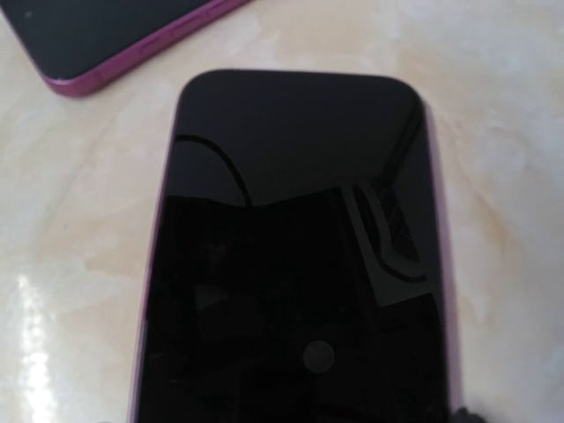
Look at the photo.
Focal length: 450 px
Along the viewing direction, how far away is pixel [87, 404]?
It's 3.9 in away.
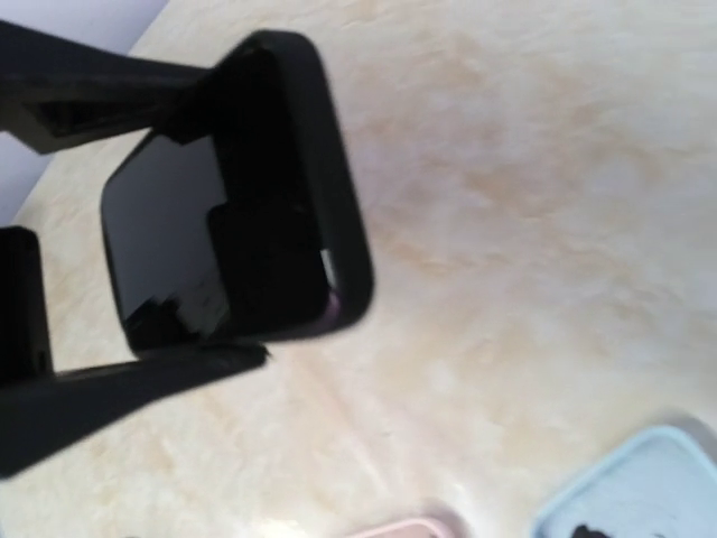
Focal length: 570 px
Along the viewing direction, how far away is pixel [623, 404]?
It's 8.5 in away.
